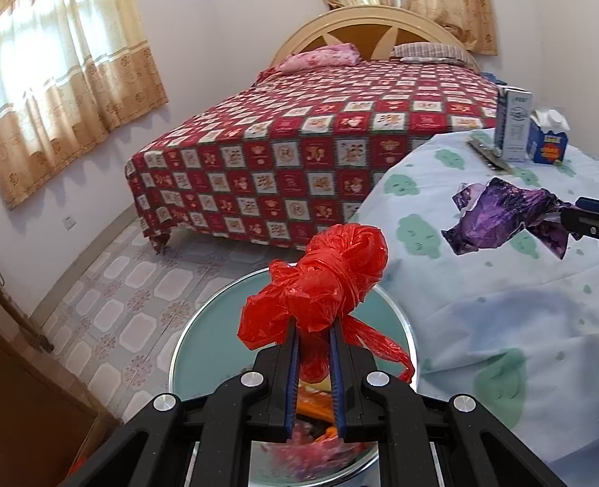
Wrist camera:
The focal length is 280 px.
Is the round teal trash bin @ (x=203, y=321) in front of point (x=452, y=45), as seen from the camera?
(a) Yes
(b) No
a
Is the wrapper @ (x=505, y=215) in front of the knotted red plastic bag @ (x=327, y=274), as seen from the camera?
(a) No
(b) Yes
a
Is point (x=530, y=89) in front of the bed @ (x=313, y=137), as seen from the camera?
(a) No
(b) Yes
a
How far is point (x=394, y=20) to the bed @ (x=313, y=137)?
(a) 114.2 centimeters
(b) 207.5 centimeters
b
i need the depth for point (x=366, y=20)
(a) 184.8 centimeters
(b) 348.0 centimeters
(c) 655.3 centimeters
a
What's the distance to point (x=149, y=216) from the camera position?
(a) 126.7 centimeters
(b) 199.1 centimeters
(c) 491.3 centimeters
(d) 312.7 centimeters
a
